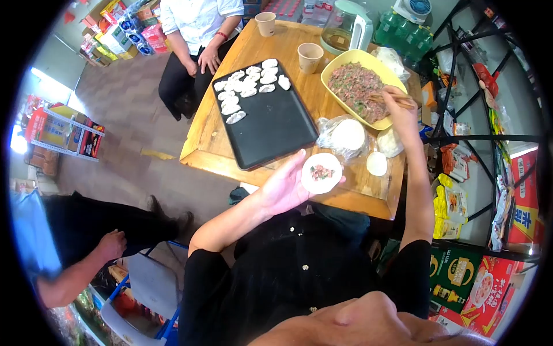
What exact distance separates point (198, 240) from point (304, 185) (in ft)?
0.854

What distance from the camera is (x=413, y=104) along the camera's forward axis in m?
0.261

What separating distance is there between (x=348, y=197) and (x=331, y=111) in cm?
25.1

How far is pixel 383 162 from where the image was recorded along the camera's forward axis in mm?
452

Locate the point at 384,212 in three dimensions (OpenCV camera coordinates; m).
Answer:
(0.303, 0.106, 0.448)

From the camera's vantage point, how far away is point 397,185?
1.483 ft

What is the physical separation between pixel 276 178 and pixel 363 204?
293mm

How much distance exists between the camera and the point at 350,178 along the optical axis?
0.456 meters

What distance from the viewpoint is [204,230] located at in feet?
1.142

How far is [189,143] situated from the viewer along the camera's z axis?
47.2 cm

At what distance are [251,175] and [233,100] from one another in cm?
22.8

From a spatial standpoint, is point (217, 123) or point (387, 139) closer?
point (387, 139)

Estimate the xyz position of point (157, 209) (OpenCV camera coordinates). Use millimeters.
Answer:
(-904, 246, 1054)

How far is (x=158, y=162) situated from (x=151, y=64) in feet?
4.983

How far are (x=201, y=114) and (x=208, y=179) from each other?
710mm

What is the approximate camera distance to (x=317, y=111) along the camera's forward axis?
18.78 inches

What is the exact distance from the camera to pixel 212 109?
18.92 inches

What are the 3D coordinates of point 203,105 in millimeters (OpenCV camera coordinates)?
(-242, -223, 486)

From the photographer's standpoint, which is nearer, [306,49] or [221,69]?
[306,49]

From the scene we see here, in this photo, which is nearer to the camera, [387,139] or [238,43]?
[387,139]

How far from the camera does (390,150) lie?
429mm
